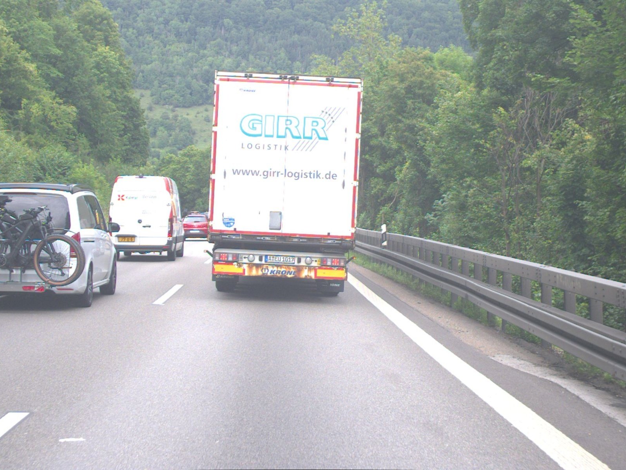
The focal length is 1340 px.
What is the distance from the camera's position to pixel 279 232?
22393 mm

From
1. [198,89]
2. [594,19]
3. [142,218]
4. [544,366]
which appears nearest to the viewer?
[544,366]

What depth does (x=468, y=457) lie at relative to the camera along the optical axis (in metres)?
8.49

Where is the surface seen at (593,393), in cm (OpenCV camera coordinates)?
(256, 143, 1227)

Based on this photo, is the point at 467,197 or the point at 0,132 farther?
the point at 467,197

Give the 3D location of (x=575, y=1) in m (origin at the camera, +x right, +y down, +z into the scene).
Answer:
(5.62, -4.97, 28.79)

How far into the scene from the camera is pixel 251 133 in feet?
73.1

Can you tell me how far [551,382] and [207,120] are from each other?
34.9 feet

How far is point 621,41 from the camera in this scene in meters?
28.8

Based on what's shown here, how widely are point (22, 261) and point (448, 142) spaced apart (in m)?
44.2

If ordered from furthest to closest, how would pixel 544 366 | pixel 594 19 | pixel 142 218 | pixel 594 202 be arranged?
pixel 142 218 > pixel 594 202 > pixel 594 19 > pixel 544 366

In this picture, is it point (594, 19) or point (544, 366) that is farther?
point (594, 19)

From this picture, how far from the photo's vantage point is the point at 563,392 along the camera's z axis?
12.1 meters

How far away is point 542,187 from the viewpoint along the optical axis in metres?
43.4

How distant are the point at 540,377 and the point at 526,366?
3.55ft

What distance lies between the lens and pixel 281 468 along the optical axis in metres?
7.93

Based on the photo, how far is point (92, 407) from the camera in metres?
10.2

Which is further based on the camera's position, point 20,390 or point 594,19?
point 594,19

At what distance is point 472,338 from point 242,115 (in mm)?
6445

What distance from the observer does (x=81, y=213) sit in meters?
19.1

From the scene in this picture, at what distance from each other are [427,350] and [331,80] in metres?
7.80

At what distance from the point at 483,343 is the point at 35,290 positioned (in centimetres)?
607

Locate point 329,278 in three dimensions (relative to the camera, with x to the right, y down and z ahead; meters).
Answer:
(0.28, 0.73, 22.64)
